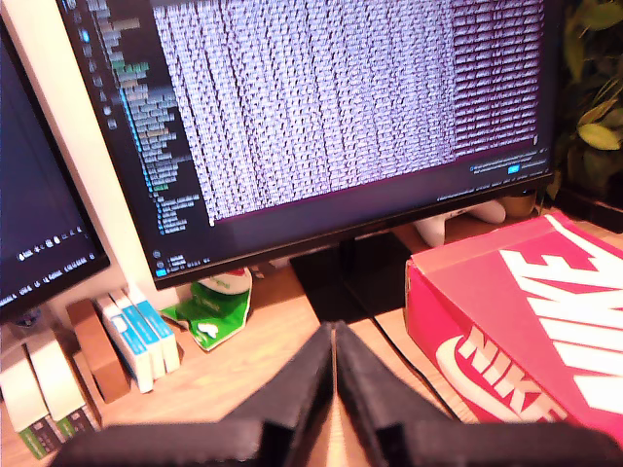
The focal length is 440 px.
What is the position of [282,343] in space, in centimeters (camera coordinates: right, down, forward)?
(-4.9, 12.6, 54.3)

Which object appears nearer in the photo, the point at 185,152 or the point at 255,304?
the point at 185,152

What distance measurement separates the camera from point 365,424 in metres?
0.082

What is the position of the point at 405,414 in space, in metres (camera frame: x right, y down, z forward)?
(0.015, 0.032, 0.081)

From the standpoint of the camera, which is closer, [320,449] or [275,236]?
[320,449]

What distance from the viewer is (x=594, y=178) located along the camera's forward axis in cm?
70.8

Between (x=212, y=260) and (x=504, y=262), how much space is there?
0.987 feet

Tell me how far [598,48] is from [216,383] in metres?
0.720

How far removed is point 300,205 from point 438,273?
16.2 centimetres

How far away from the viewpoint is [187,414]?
470 mm

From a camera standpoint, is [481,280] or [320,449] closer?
[320,449]

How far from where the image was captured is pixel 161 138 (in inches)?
15.65

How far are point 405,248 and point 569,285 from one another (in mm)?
291

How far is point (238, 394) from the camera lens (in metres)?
0.485

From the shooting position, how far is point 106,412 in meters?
0.484

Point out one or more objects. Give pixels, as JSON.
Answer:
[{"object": "shoebox", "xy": [517, 321]}]

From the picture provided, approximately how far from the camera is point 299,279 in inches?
25.41

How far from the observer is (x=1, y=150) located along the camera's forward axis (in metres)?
0.360
